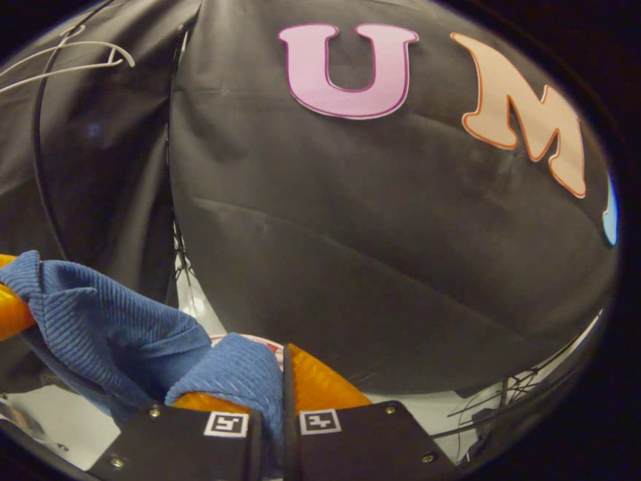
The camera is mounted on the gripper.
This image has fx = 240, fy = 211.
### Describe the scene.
A wide-angle camera looks past a dark gripper with square printed markers toward a black sheet or curtain. Large pastel letters, including a U and an M, are fixed to the black material. Blue ribbed fabric is at the gripper, with orange parts nearby.

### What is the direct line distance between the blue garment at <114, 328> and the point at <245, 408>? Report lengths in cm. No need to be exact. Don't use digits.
ten centimetres

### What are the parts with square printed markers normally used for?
Gripping and holding objects

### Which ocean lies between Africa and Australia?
The Indian Ocean

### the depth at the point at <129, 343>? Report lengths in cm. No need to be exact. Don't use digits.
ten centimetres

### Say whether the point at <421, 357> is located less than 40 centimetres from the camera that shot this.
nope

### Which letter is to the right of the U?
The orange letter M is to the right of the U.

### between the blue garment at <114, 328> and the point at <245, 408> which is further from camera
the blue garment at <114, 328>

